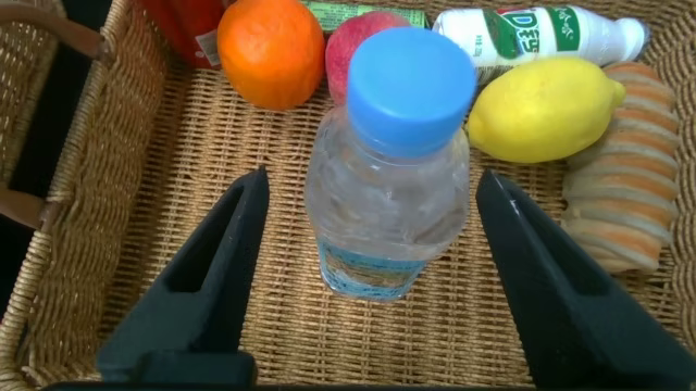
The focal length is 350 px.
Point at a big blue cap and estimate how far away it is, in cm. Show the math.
Location: (411, 74)
Opposite edges: (386, 155), (428, 30)
Size in pixels = sqrt((428 - 386)^2 + (155 - 30)^2) = 132 px
Physical size ≈ 3.4 cm
Distance = focal length * physical size / size in pixels = 350 * 3.4 / 132 = 9.0 cm
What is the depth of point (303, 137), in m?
0.271
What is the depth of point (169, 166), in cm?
26.5
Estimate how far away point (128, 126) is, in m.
0.244
